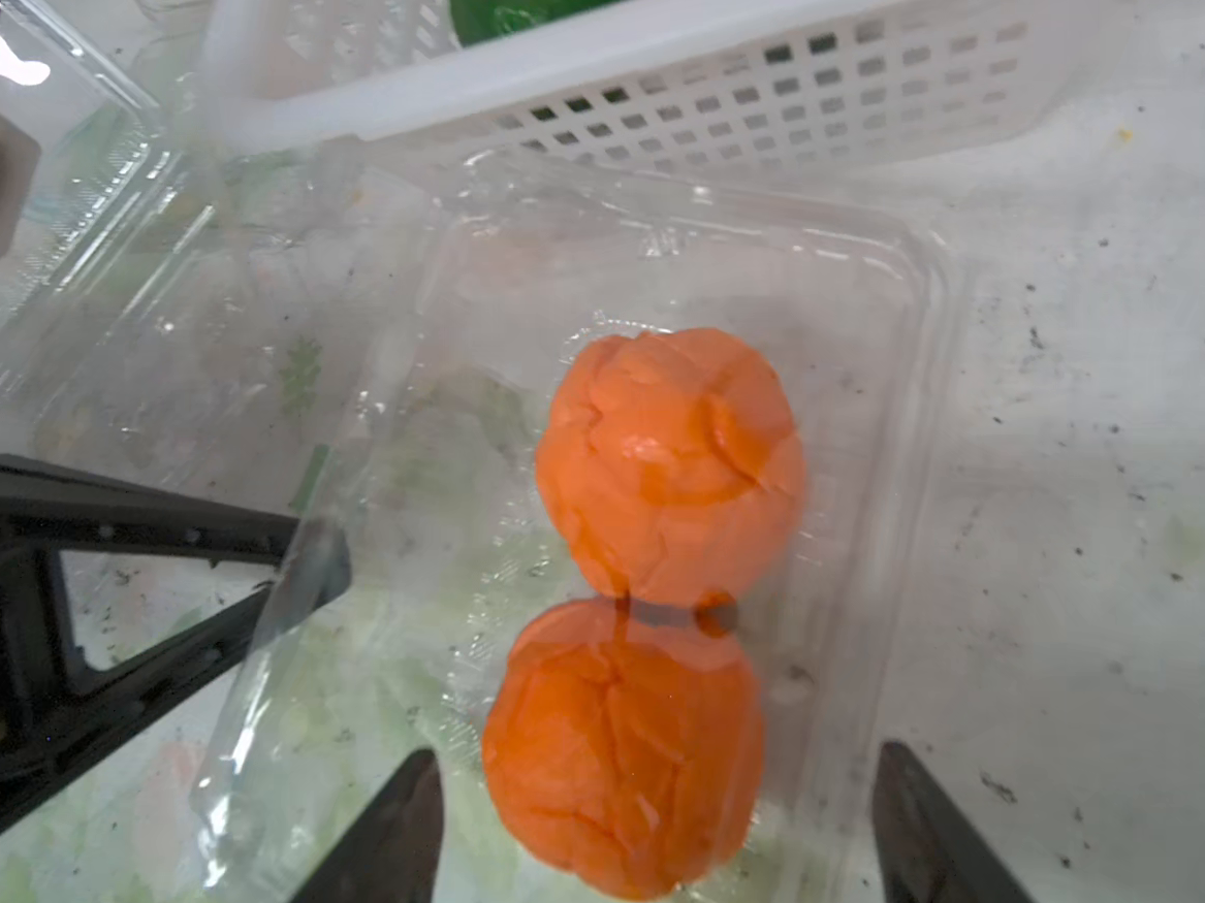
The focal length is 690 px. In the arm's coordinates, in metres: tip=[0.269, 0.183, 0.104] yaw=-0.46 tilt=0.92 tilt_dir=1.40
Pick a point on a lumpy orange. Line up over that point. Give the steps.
Lumpy orange: pixel (673, 471)
Where the gripper would land: (758, 746)
Error right in the image ≈ -0.011 m
Error up in the image ≈ 0.051 m
Image right, in the arm's axes = (cos(yaw), sin(yaw)) = (cos(-0.46), sin(-0.46)) = (0.896, -0.444)
Image up, in the arm's axes = (-sin(yaw), cos(yaw)) = (0.444, 0.896)
Move = error right × image right + error up × image up = -0.011 × (0.896, -0.444) + 0.051 × (0.444, 0.896) = (0.013, 0.051) m
Goal = tip + move = (0.269, 0.183) + (0.013, 0.051) = (0.282, 0.234) m
Distance to move = √(0.013² + 0.051²) = 0.053 m
Lined up already (within 0.02 m)? 0.053 ≥ 0.02, so no
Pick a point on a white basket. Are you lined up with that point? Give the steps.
White basket: pixel (880, 45)
Where the gripper would land: (758, 746)
Error right in the image ≈ 0.043 m
Error up in the image ≈ 0.142 m
Image right, in the arm's axes = (cos(yaw), sin(yaw)) = (cos(-0.46), sin(-0.46)) = (0.896, -0.444)
Image up, in the arm's axes = (-sin(yaw), cos(yaw)) = (0.444, 0.896)
Move = error right × image right + error up × image up = 0.043 × (0.896, -0.444) + 0.142 × (0.444, 0.896) = (0.102, 0.108) m
Goal = tip + move = (0.269, 0.183) + (0.102, 0.108) = (0.371, 0.291) m
Distance to move = √(0.102² + 0.108²) = 0.149 m
Lined up (within 0.02 m)? 0.149 ≥ 0.02, so no
